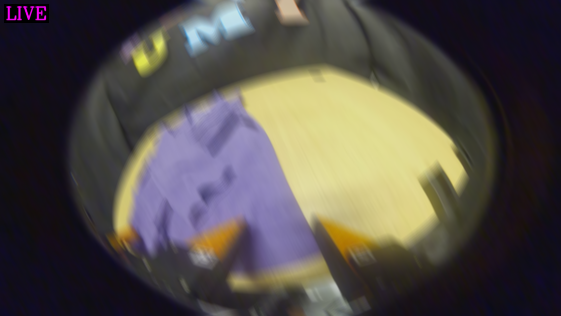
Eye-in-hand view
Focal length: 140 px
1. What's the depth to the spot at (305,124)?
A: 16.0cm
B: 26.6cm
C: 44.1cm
B
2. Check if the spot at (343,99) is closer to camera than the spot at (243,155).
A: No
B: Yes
A
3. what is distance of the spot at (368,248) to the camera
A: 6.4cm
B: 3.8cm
A
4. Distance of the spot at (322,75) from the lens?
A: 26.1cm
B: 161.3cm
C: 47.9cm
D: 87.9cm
C
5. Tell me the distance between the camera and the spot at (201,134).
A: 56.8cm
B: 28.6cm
B
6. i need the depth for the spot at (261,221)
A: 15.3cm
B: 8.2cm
A
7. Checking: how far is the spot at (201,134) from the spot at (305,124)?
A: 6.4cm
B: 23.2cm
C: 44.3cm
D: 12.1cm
B
